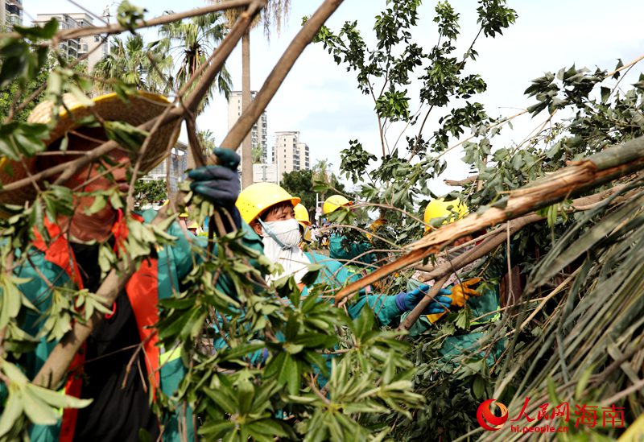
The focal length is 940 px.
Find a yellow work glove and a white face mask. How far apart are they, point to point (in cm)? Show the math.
Yellow work glove: pixel (458, 296), depth ~ 346.5 cm
White face mask: pixel (284, 248), depth ~ 412.6 cm
Gap across the image ~ 68.6 cm
Depth gap = 412.6 - 346.5 = 66.1 cm
Straight-line distance = sqrt(gap across the image**2 + depth gap**2) = sqrt(68.6**2 + 66.1**2) = 95.3 cm
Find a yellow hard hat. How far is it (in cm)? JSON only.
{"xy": [262, 200], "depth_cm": 427.9}
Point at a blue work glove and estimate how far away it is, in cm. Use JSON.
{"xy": [219, 182], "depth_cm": 239.0}
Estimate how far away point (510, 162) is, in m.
3.393
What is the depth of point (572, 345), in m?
2.389
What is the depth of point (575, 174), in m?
2.412
